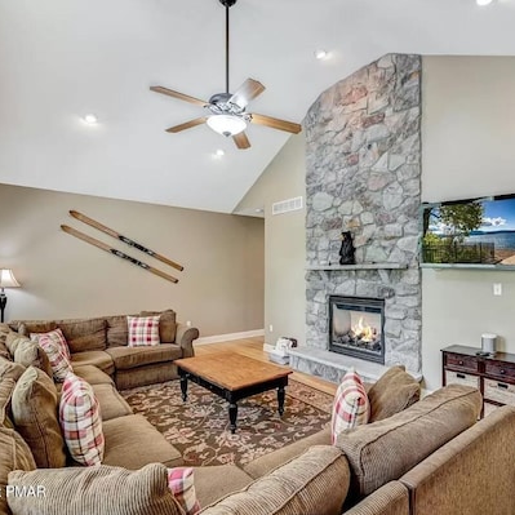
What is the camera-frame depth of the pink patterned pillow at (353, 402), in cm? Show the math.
Opposite edges: (352, 370), (334, 442)
Physical span across the view ≈ 35.3 cm
Span in pixels = sqrt((352 - 334)^2 + (442 - 370)^2) = 74 px
Focal length ≈ 370 px
Distance = focal length * physical span / span in pixels = 370 * 35.3 / 74 = 176.5 cm
